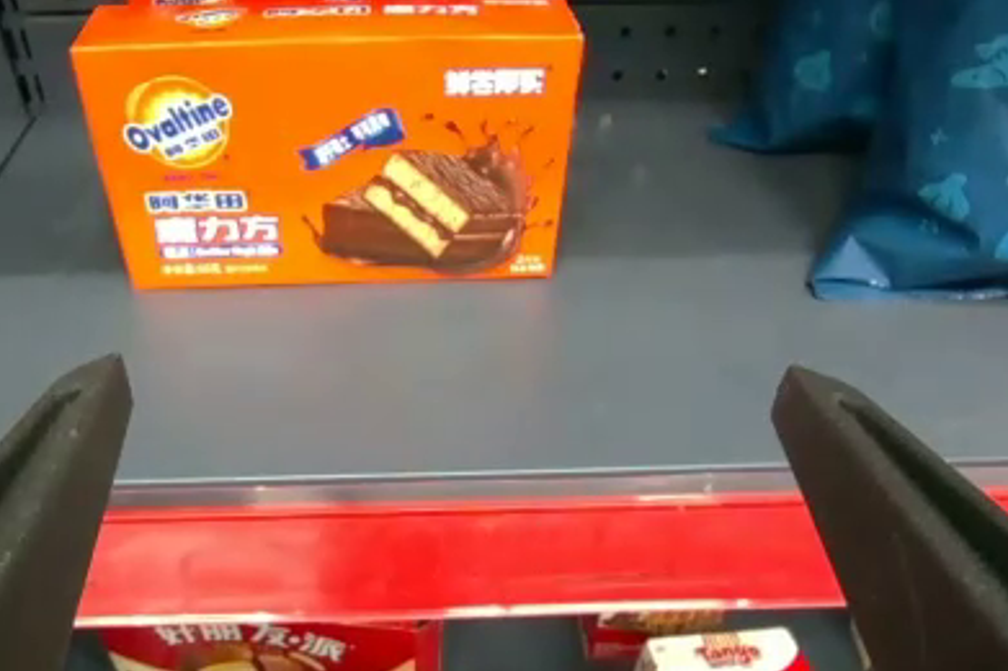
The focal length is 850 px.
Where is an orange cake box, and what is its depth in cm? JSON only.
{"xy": [331, 138], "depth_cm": 30.0}
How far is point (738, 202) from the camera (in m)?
0.382
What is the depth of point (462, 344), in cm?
30.9
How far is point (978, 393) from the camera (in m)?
0.283
